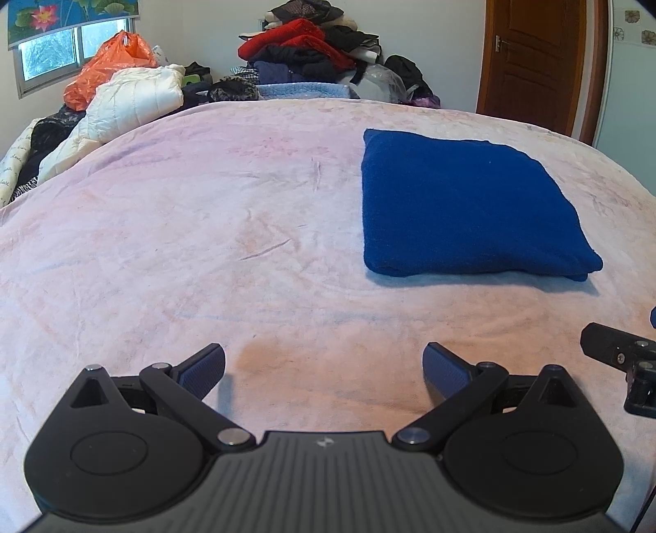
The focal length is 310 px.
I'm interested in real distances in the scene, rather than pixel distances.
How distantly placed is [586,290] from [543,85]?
2.574m

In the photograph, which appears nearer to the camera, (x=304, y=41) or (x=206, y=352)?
(x=206, y=352)

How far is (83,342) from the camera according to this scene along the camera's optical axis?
0.519 ft

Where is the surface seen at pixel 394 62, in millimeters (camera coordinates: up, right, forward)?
(1514, 511, 1802)

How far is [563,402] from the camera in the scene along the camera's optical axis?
0.217ft

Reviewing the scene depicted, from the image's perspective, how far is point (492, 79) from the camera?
1745mm

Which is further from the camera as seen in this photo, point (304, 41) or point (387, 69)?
point (387, 69)

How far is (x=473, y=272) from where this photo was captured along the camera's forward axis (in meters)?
0.202

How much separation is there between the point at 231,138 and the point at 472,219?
396mm

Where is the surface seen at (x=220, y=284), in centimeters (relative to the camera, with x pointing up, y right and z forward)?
(-0.9, -7.1, 20.1)

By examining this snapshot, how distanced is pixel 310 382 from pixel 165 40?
10.222 ft

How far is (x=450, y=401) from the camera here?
7.3 centimetres

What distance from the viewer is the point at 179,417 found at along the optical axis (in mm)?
66

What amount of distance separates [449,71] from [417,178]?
7.676 ft

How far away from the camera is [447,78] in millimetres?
1881

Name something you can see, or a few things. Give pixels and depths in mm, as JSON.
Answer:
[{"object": "pale pink bedspread", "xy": [184, 229], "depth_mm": 253}, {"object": "white quilted jacket", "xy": [122, 102], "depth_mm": 578}, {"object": "brown door", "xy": [537, 61], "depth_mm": 1508}, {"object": "blue garment", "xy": [471, 209], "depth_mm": 211}, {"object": "orange bag", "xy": [110, 61], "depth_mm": 706}]

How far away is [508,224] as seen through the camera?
204mm

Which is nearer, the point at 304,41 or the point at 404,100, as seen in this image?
the point at 304,41
